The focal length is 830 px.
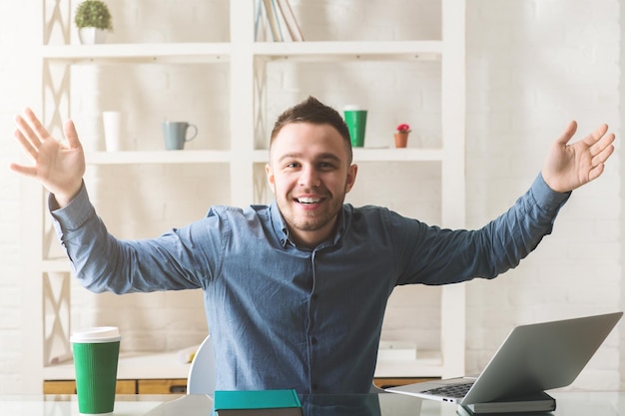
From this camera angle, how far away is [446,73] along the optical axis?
285 cm

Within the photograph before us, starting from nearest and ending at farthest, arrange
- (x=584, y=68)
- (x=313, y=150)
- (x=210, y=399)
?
(x=210, y=399) → (x=313, y=150) → (x=584, y=68)

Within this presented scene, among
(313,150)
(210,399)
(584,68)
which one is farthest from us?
(584,68)

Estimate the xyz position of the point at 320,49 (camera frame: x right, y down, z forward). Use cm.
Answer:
(3, -56, 289)

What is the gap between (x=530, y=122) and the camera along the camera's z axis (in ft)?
10.7

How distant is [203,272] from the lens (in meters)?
1.98

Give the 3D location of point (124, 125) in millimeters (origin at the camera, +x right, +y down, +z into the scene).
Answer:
(-686, -302, 3006)

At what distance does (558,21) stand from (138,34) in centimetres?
167

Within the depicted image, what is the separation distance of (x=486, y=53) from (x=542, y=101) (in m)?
0.29

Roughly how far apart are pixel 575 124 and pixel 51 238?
195cm

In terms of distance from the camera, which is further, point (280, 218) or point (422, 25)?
point (422, 25)

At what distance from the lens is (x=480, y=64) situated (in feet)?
10.7

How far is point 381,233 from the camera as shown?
6.84ft

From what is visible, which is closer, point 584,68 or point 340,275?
point 340,275

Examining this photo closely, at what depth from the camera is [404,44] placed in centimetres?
288

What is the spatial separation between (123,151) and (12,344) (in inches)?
38.9

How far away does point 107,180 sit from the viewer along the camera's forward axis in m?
3.33

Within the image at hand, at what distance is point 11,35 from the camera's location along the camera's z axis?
331 centimetres

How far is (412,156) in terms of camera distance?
9.48 ft

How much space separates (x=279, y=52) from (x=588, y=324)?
1.72m

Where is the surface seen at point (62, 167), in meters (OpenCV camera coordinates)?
(-0.48, -0.08, 1.59)

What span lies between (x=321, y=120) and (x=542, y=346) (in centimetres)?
82
